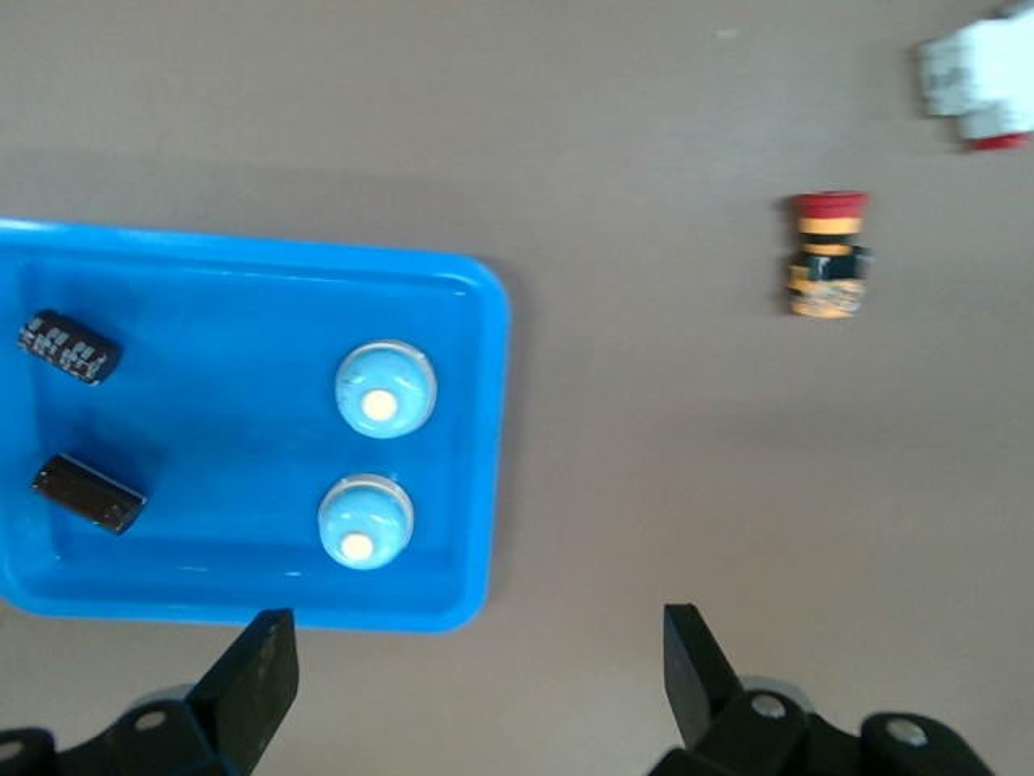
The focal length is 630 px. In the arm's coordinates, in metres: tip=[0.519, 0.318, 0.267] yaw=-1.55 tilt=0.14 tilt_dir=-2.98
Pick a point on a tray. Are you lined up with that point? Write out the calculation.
Tray: at (217, 421)
Spot straight below the gripper: (491, 388)
Error right in the image ≈ -0.186 m
Error up in the image ≈ -0.025 m
Image right, in the arm's axes = (cos(yaw), sin(yaw)) = (cos(-1.55), sin(-1.55)) = (0.021, -1.000)
Image up, in the arm's axes = (-sin(yaw), cos(yaw)) = (1.000, 0.021)
Move = error right × image right + error up × image up = -0.186 × (0.021, -1.000) + (-0.025) × (1.000, 0.021) = (-0.029, 0.185) m
Goal = tip + move = (0.519, 0.318) + (-0.029, 0.185) = (0.490, 0.503) m
Length of the move = √((-0.029)² + 0.185²) = 0.187 m
Lined up (within 0.02 m)? 0.187 ≥ 0.02, so no
